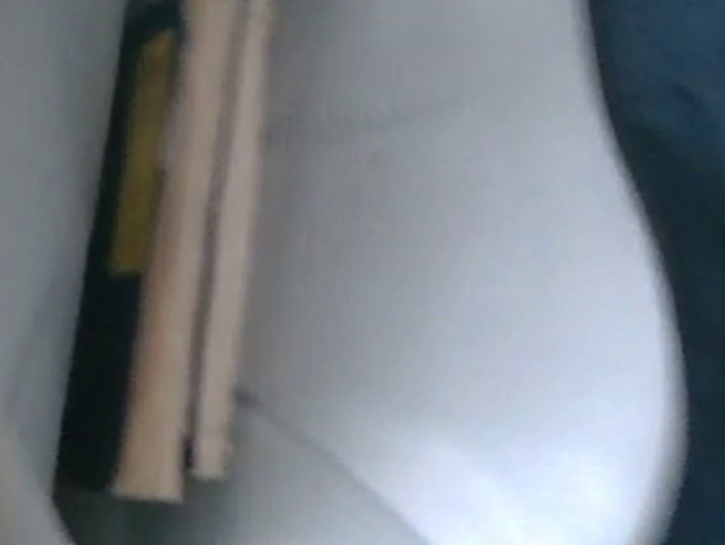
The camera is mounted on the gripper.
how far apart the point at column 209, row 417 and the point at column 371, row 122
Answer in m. 0.094 meters
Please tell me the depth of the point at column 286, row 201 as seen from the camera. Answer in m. 0.288 meters
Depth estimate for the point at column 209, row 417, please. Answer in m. 0.280 meters
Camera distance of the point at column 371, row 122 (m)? 0.278 meters
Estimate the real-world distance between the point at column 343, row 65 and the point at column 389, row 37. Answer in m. 0.016 meters
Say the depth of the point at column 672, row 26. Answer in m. 0.203 meters
